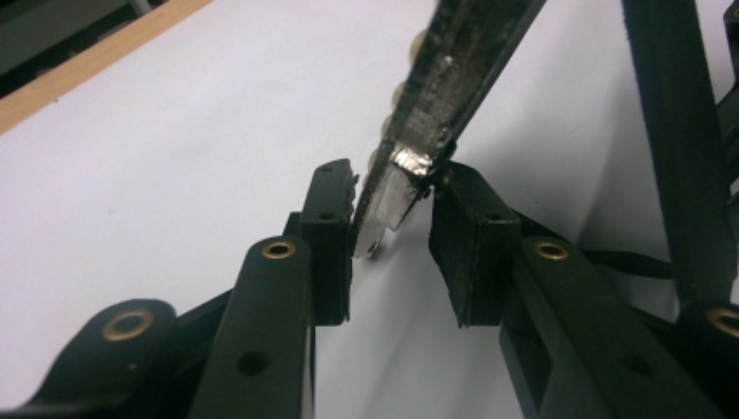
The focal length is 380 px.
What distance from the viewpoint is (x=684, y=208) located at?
0.092 m

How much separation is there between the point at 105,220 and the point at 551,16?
0.300 metres

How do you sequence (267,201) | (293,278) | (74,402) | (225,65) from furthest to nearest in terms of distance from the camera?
(225,65) > (267,201) > (293,278) > (74,402)

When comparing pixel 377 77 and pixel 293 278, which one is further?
pixel 377 77

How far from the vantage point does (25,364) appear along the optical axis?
14.6 cm

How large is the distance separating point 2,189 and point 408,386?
0.247 meters

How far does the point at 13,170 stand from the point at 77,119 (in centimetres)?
4.7

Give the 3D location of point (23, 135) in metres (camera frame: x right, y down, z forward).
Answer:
(-0.224, -0.048, 0.243)

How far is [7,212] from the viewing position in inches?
7.90

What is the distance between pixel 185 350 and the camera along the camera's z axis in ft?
0.219

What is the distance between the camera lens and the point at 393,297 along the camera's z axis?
0.476 ft

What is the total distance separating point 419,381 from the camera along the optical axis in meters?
0.126

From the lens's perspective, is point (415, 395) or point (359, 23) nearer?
point (415, 395)

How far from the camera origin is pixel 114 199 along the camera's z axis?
196 mm

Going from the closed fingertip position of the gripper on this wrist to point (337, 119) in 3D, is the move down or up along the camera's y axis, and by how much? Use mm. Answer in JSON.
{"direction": "up", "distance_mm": 46}

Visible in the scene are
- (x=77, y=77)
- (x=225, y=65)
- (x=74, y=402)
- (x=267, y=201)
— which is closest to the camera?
(x=74, y=402)

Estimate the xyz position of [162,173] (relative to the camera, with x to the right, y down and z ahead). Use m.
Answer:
(-0.112, -0.020, 0.204)

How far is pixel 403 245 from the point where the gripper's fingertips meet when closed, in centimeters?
5.6

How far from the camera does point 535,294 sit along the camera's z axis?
68 millimetres

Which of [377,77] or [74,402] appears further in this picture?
[377,77]

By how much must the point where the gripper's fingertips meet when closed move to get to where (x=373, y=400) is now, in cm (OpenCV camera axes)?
(-0.3, 6.7, 1.6)

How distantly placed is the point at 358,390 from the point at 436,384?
0.026 meters

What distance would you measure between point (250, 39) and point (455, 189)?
256mm

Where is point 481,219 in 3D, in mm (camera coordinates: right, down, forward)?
(24, 2, 81)

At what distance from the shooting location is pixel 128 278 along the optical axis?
165mm

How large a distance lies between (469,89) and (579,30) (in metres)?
0.228

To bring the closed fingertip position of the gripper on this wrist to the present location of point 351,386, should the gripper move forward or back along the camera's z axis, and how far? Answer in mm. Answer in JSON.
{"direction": "forward", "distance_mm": 19}
